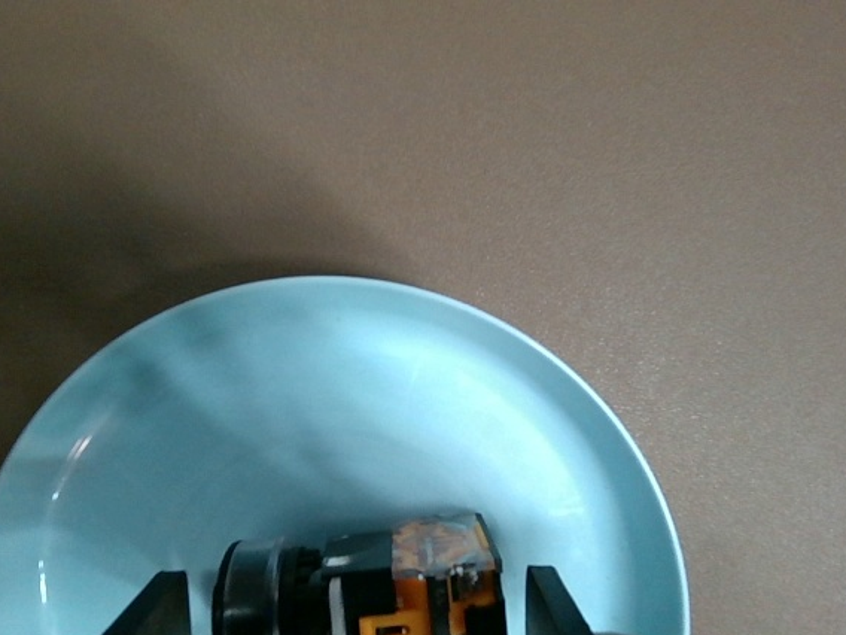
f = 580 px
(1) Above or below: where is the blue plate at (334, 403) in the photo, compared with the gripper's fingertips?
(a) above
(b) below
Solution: (a)
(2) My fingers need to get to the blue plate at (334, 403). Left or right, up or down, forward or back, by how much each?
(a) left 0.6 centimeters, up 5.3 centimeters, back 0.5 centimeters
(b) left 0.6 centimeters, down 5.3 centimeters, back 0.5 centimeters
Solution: (a)
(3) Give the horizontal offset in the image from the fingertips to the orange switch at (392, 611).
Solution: Right 0.9 centimeters
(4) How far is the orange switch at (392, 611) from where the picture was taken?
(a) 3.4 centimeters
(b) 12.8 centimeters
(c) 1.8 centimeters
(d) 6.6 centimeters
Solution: (b)
